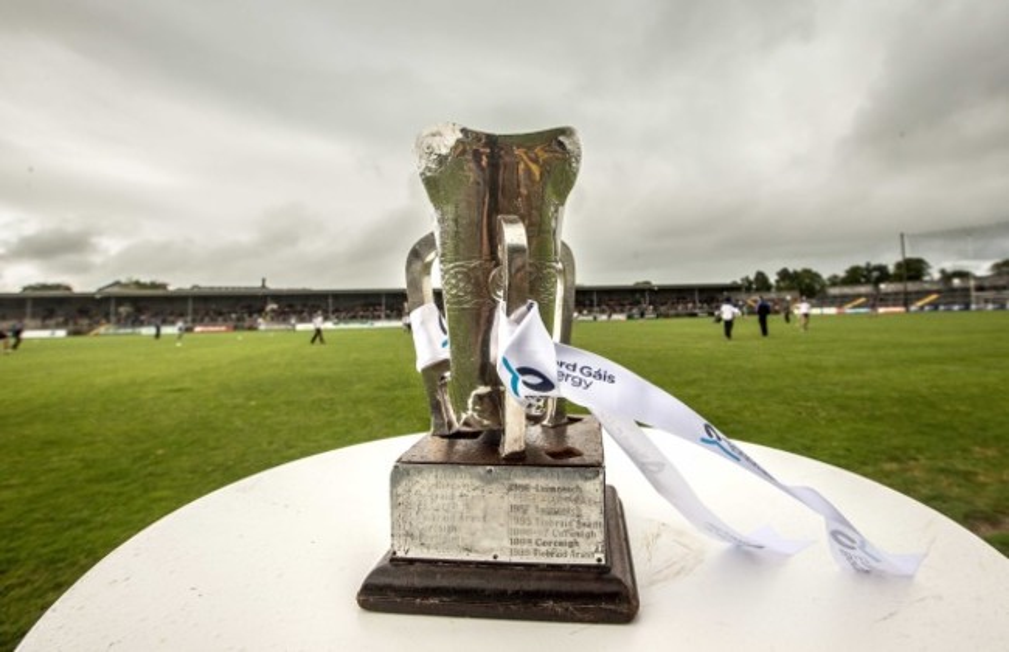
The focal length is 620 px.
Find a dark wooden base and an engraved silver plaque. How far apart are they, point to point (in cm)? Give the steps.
Dark wooden base: at (513, 586), depth ≈ 58.0 cm
Engraved silver plaque: at (499, 514), depth ≈ 60.7 cm
Offset across the image ≈ 6.0 cm
Depth offset = 60.7 - 58.0 = 2.7 cm
Total distance = √(offset across the image² + depth offset²) = √(6.0² + 2.7²) = 6.6 cm
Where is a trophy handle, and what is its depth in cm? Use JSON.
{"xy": [513, 303], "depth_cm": 59.2}
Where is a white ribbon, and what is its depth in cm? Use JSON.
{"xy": [666, 415], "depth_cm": 57.8}
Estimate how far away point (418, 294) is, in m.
0.745
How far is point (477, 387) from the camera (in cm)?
70.4
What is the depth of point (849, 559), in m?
0.625
